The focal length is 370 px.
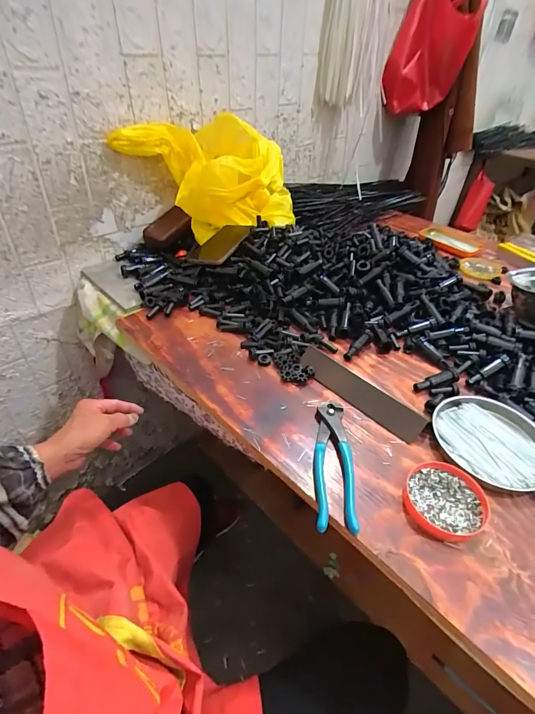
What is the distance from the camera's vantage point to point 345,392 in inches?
20.06

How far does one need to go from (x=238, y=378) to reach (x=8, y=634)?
0.359 meters

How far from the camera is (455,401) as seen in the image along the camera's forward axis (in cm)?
49.4

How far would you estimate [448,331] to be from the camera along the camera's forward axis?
1.958ft

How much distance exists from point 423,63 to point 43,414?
145.7 cm

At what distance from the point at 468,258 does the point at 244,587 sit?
3.406ft

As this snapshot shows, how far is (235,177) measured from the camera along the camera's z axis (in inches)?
25.05

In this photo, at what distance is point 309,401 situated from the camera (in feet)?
1.641

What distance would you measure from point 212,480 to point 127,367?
0.519 m

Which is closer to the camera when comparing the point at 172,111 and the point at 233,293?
the point at 233,293

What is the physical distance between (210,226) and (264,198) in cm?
15.2

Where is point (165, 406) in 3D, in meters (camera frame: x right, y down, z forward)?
(-0.340, 0.167, 1.229)

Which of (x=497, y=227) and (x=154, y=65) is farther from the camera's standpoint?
(x=497, y=227)

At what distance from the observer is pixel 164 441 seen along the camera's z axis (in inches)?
51.87

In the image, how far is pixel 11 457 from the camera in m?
0.421

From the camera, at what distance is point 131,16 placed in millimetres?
660

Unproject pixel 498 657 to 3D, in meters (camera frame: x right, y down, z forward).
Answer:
(0.185, 0.240, 0.294)

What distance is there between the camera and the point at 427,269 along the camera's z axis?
69.0 cm

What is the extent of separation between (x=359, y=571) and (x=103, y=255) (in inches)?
42.16

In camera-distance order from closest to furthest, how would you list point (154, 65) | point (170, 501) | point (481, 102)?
point (170, 501) → point (154, 65) → point (481, 102)

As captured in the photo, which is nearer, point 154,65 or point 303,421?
point 303,421

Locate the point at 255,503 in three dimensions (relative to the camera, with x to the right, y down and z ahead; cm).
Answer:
(-4.0, 48.8, 122.3)

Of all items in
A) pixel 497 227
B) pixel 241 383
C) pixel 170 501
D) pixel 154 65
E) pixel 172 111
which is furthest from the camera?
pixel 497 227
